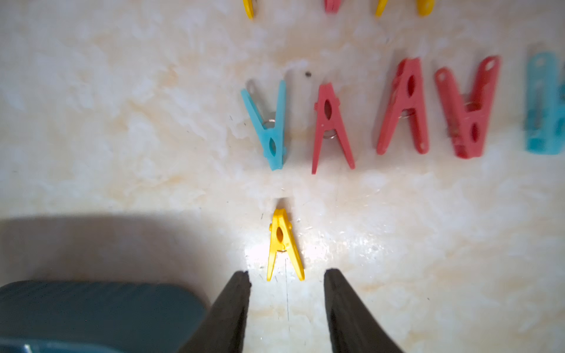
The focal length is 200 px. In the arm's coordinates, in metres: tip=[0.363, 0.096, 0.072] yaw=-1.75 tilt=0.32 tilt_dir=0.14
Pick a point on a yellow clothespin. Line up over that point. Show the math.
Yellow clothespin: pixel (282, 241)
Where the gripper would land: (291, 234)
Gap right in the picture ~ -0.006 m
Gap up in the picture ~ -0.006 m
Picture right, in the arm's axes = (cos(yaw), sin(yaw)) = (cos(-1.75), sin(-1.75)) = (-0.178, -0.984)
Picture up, in the arm's axes = (-sin(yaw), cos(yaw)) = (0.984, -0.178)
Move = gap right * picture right + gap up * picture up = -0.006 * (-0.178, -0.984) + (-0.006) * (0.984, -0.178) = (-0.005, 0.007) m
Goal = tip + move = (0.363, 0.096) + (-0.005, 0.007) = (0.358, 0.103) m
Distance to move = sqrt((-0.005)**2 + 0.007**2) = 0.009 m
Lined up to begin with (within 0.02 m)? 0.009 < 0.02, so yes
